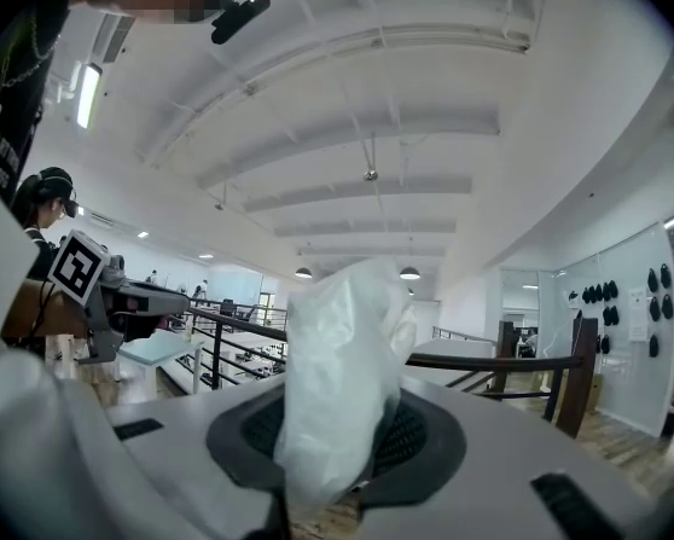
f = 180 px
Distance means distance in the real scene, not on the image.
The Euclidean distance from the spot at pixel column 475, row 203 to the spot at pixel column 198, row 161 measures 5.28 meters.
In this image, the depth of the spot at pixel column 317, row 147 is roughly 2.39 meters.
Between the spot at pixel column 243, row 192 and the spot at pixel column 475, row 203, the more distant from the lens is the spot at pixel column 243, row 192.
